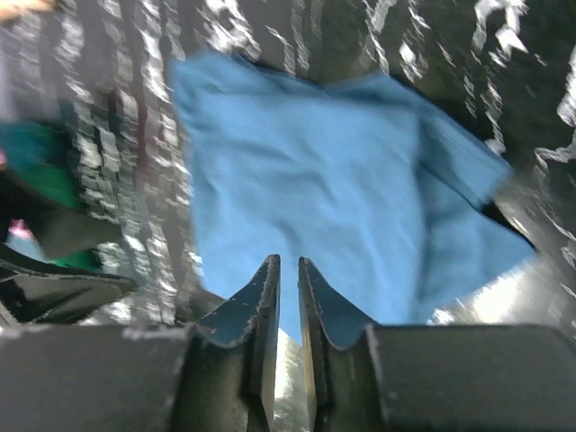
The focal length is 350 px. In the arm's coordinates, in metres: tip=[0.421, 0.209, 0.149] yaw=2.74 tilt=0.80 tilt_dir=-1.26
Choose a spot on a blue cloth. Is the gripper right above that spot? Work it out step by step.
Blue cloth: at (351, 175)
Going straight down, the gripper lands at: (370, 214)
Error right in the picture ≈ -0.013 m
Error up in the picture ≈ 0.024 m
Picture right, in the arm's axes = (cos(yaw), sin(yaw)) = (cos(2.74), sin(2.74)) = (-0.920, 0.391)
Picture up, in the arm's axes = (-sin(yaw), cos(yaw)) = (-0.391, -0.920)
Move = error right × picture right + error up × picture up = -0.013 × (-0.920, 0.391) + 0.024 × (-0.391, -0.920) = (0.003, -0.027) m
Goal = tip + move = (0.421, 0.209) + (0.003, -0.027) = (0.424, 0.182) m
Length of the move = √(0.003² + (-0.027)²) = 0.027 m
Lined up (within 0.02 m)? 0.027 ≥ 0.02, so no
